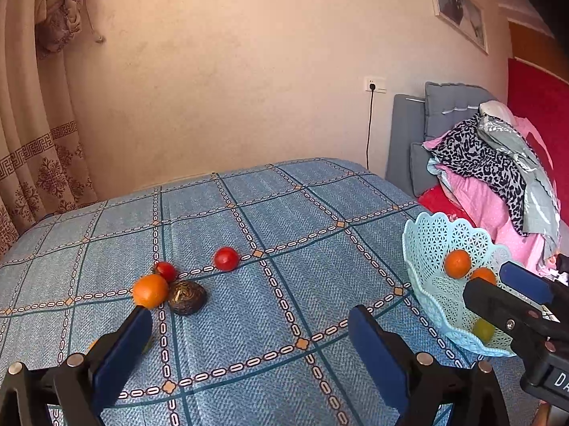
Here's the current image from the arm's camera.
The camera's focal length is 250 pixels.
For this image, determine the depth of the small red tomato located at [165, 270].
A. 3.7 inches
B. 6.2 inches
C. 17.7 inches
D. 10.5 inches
D
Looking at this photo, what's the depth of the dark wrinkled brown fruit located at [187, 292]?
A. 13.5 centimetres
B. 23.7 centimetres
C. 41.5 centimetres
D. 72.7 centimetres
B
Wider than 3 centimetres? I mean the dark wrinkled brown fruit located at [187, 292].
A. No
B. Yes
B
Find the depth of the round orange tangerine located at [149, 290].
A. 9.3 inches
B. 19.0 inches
A
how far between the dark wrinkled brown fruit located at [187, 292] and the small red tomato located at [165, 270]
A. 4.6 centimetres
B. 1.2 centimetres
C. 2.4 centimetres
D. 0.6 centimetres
A
